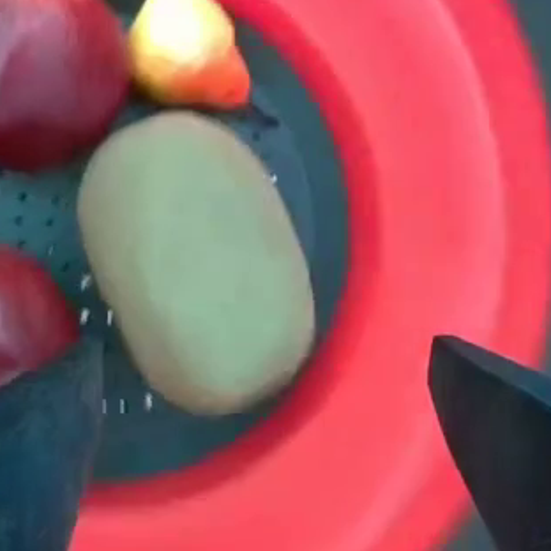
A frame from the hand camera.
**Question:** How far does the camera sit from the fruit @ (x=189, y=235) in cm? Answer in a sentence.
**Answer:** In camera coordinates, the fruit @ (x=189, y=235) has a depth of 12.2 centimetres.

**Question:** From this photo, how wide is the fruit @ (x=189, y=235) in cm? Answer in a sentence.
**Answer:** To fit around the fruit @ (x=189, y=235), the fingers should spread 4.6 centimetres.

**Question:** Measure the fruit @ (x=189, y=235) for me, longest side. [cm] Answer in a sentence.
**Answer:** The physical length of the fruit @ (x=189, y=235) comes to roughly 6.7 centimetres.

